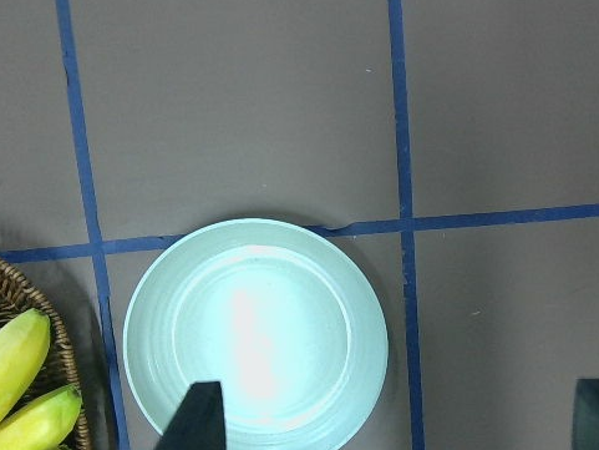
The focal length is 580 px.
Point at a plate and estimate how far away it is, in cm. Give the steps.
Location: (253, 306)
Opposite edges: (142, 279), (372, 409)
Size in the image = sqrt((372 - 142)^2 + (409 - 279)^2) = 264 px
Physical size: about 19.6 cm
Depth = focal length * physical size / size in the image = 580 * 19.6 / 264 = 43.1 cm
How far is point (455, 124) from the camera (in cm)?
43.2
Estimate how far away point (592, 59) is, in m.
0.425
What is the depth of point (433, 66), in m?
0.425
